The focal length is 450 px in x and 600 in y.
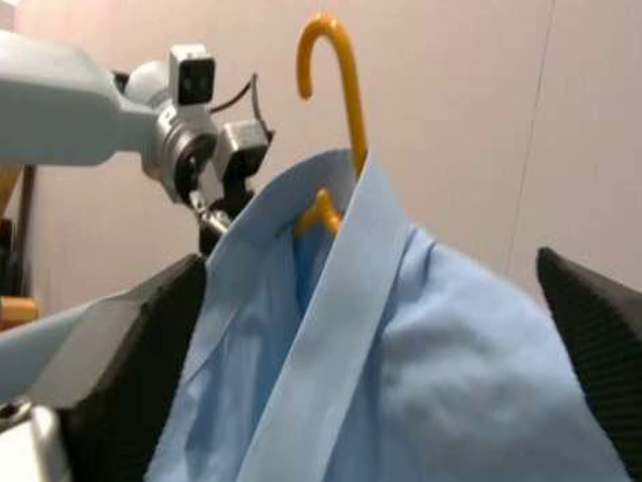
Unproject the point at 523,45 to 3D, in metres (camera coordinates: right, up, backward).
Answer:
(0.325, 0.234, -0.713)

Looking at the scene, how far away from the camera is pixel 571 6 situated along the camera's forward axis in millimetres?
668

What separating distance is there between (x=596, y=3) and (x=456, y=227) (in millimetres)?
316

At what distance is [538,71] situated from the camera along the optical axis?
2.273 feet

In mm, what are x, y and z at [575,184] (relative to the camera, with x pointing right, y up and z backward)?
(368, 61, -631)

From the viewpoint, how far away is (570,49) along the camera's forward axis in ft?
2.19

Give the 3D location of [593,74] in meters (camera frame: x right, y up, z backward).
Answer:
(0.395, 0.180, -0.637)

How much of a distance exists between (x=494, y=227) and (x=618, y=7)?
0.928ft

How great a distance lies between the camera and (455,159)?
77.9cm

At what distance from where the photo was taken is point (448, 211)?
775 millimetres

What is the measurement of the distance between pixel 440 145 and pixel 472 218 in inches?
4.99

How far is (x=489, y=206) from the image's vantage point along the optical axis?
2.368ft

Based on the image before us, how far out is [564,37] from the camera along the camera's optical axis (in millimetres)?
673

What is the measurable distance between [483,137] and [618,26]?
0.21 meters

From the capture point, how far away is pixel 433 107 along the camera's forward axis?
2.709ft

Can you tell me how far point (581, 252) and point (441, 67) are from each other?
1.166 feet

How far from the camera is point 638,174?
1.885 feet

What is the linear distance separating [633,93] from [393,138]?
0.40 m
